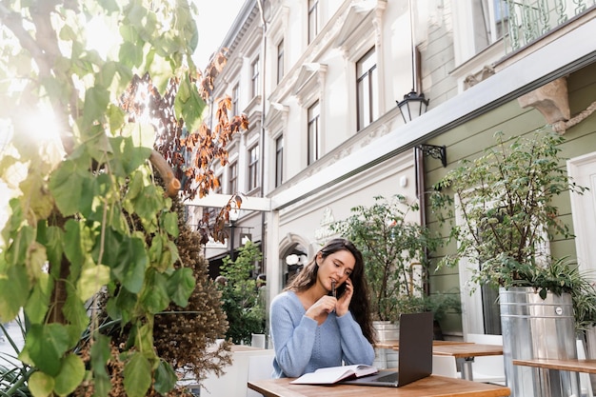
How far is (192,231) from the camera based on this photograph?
84.8 inches

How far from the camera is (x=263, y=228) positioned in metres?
14.4

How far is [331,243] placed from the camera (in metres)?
3.17

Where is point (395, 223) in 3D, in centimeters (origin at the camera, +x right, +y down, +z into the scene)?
(122, 31, 643)

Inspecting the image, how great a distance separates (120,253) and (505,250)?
354 cm

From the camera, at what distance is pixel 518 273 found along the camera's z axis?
3391 mm

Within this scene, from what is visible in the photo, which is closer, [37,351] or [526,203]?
[37,351]

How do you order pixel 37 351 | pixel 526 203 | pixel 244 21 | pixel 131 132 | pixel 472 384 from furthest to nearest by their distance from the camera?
1. pixel 244 21
2. pixel 526 203
3. pixel 472 384
4. pixel 131 132
5. pixel 37 351

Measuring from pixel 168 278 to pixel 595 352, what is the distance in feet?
11.0

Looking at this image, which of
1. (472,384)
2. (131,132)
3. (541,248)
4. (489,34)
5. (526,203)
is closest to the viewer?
(131,132)

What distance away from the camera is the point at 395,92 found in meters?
8.41

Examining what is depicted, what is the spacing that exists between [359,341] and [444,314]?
4171 mm

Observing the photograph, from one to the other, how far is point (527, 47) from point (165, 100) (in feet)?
12.0

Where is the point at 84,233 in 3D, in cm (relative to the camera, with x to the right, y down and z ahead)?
(-35, 6, 83)

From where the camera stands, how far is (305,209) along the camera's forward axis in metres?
12.1

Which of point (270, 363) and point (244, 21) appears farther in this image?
point (244, 21)

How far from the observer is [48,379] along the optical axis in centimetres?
78

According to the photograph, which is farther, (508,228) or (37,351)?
(508,228)

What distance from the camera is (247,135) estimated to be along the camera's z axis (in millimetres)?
16844

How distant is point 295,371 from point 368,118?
296 inches

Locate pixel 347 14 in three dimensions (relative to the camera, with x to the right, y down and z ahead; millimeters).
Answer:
(966, -3622, 10125)

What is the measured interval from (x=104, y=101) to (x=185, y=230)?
4.35ft

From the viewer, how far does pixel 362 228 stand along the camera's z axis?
6238 mm
